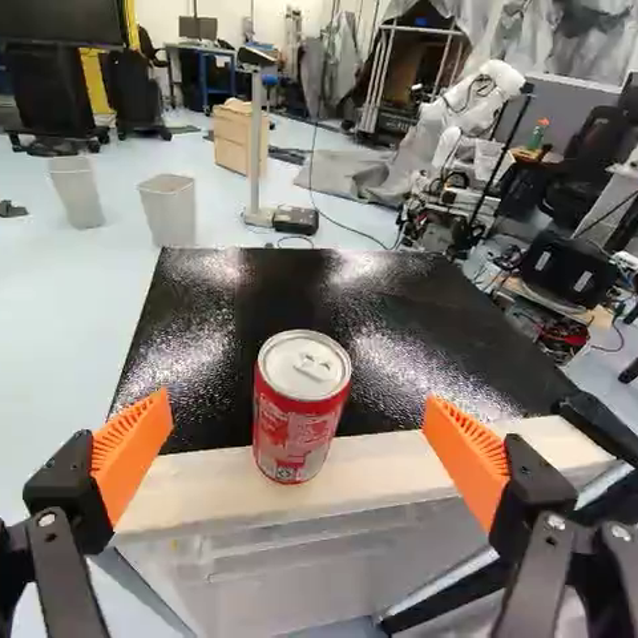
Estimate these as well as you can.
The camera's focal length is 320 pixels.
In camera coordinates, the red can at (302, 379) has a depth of 17.5 centimeters.
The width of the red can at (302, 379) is 5.1 centimeters.
